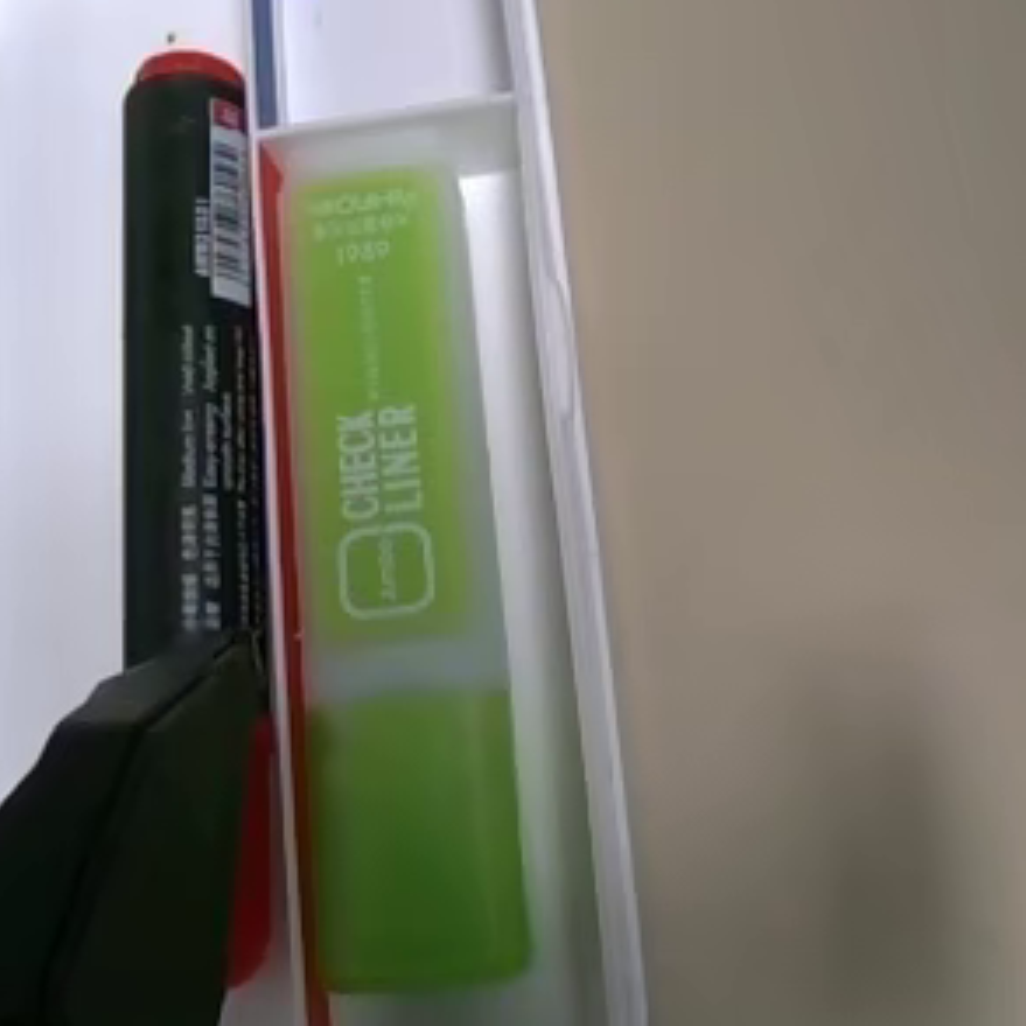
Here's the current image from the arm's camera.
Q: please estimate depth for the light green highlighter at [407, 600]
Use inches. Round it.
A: 7
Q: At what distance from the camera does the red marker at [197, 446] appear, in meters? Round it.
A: 0.17
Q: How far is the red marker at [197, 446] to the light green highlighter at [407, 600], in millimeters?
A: 33
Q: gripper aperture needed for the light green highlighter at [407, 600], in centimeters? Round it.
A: 2
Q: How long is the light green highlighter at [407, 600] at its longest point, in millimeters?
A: 104
